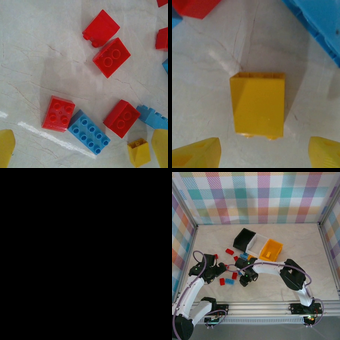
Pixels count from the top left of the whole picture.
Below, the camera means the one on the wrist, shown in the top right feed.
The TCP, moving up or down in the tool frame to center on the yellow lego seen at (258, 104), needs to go 0.027 m up.
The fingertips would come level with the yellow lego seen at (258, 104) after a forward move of 0.006 m.
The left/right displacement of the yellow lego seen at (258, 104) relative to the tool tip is 0.004 m to the left.
